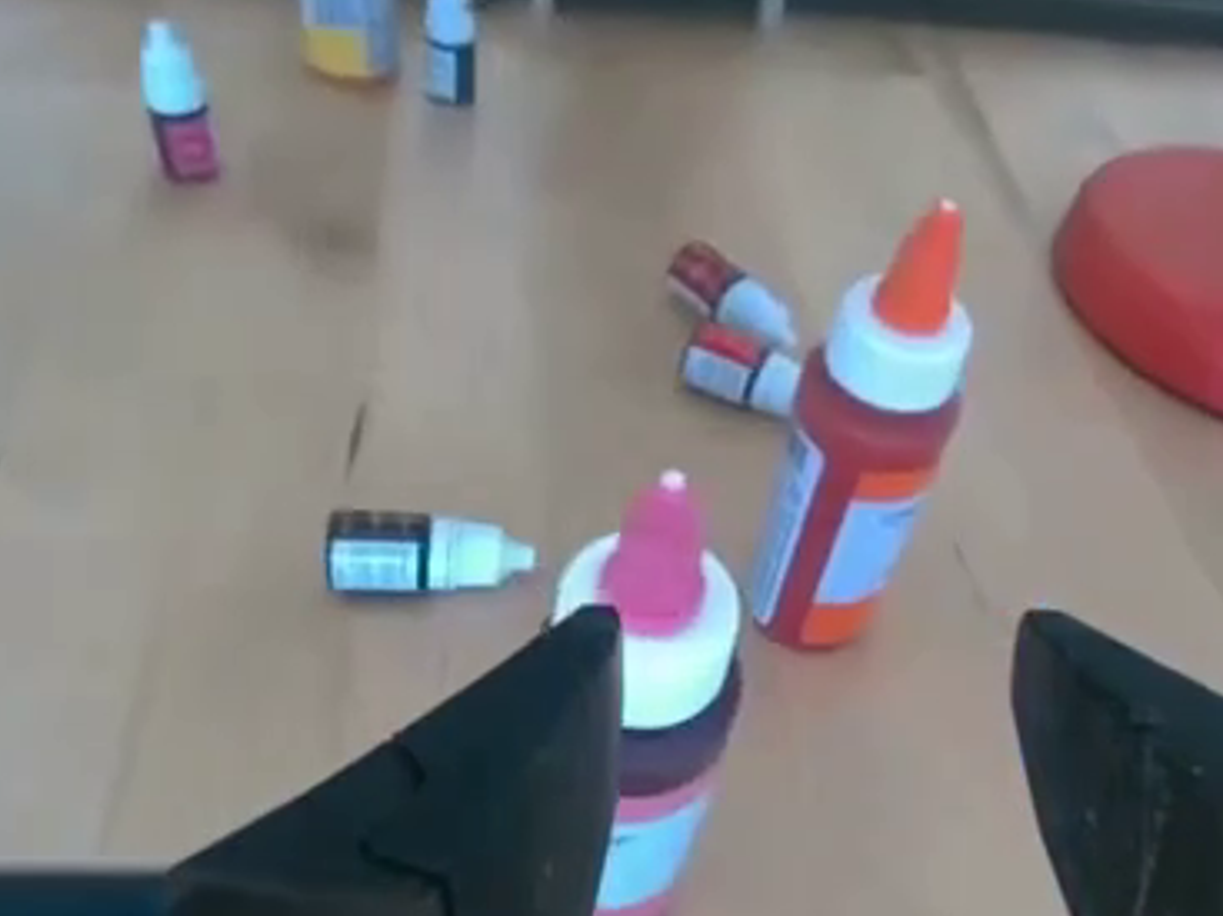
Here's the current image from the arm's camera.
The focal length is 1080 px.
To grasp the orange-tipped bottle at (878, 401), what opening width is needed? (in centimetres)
Around 3.2 centimetres across.
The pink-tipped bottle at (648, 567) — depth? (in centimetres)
Close to 14.8 centimetres.
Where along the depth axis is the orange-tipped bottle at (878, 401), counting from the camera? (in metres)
About 0.217 metres from the camera.
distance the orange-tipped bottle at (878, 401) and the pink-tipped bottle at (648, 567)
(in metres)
Close to 0.085 metres.
